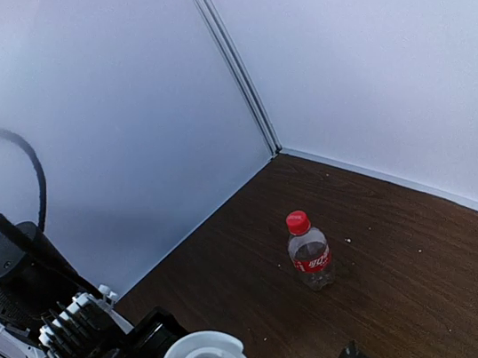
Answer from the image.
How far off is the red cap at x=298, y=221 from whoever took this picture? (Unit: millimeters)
About 407mm from the camera.
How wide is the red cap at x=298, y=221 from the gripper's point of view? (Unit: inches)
1.2in
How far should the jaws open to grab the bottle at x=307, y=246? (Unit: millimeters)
roughly 57mm
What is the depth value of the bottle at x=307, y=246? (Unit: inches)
Maybe 16.8in.
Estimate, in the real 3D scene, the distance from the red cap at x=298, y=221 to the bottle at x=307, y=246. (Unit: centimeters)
I get 4.6cm.
